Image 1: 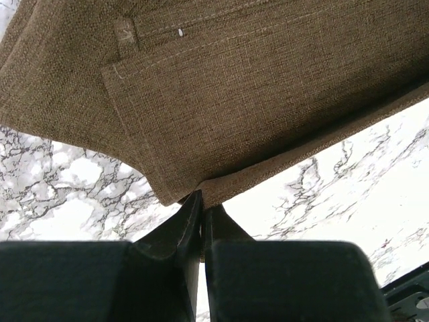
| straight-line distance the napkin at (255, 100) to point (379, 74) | 0.073 meters |
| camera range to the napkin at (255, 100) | 0.148 meters |
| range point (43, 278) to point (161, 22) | 0.129 meters |
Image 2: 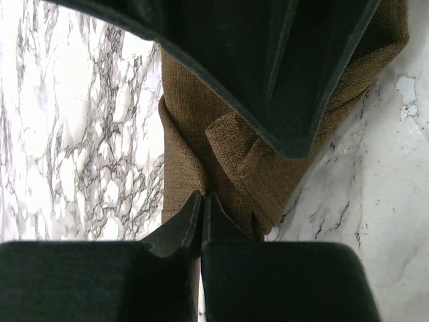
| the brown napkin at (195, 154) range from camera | 0.155 meters |
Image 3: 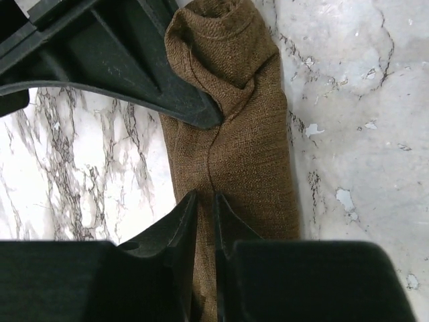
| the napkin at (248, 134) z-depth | 0.140 meters |
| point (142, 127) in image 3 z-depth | 0.196 meters |
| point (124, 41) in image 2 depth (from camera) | 0.240 meters |
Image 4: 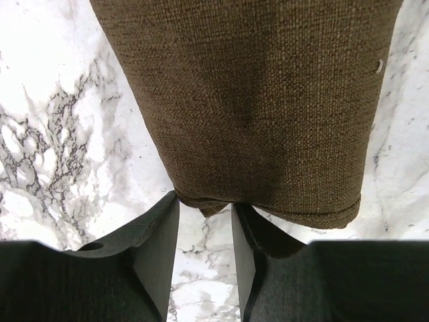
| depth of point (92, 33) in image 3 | 0.129 meters |
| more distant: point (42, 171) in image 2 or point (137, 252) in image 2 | point (42, 171) in image 2 |
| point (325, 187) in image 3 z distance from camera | 0.146 meters |
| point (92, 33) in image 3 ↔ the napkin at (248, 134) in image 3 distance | 0.093 meters |
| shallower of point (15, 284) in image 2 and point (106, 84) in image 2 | point (15, 284) in image 2 |
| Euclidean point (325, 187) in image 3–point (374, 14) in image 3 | 0.086 meters |
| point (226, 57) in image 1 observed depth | 0.138 meters |
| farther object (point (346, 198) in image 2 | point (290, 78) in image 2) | point (346, 198) in image 2 |
